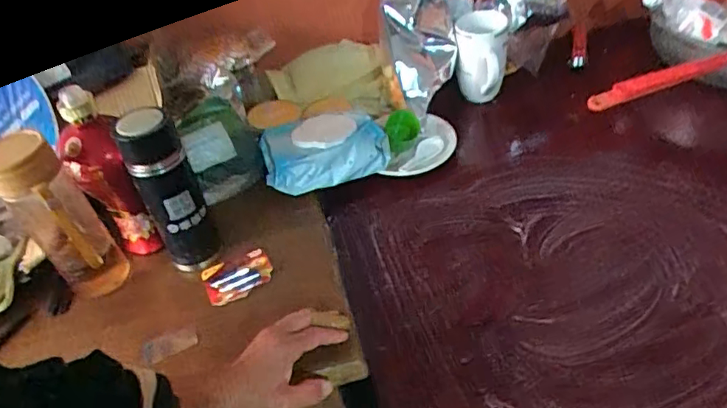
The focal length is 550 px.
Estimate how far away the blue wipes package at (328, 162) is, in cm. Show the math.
Opposite edges: (266, 168), (387, 137)
Physical size ≈ 18.3 cm
Size in pixels = √((387 - 266)² + (168 - 137)²) = 125 px
Depth = focal length × physical size / size in pixels = 550 × 18.3 / 125 = 80.5 cm
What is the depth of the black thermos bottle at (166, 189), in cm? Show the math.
Opposite edges: (135, 109), (202, 269)
Physical size ≈ 20.7 cm
Size in pixels = √((202 - 135)² + (269 - 109)²) = 173 px
Depth = focal length × physical size / size in pixels = 550 × 20.7 / 173 = 65.8 cm
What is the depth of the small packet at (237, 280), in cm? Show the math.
Opposite edges: (205, 290), (271, 264)
Physical size ≈ 8.8 cm
Size in pixels = √((271 - 205)² + (290 - 264)²) = 71 px
Depth = focal length × physical size / size in pixels = 550 × 8.8 / 71 = 68.2 cm
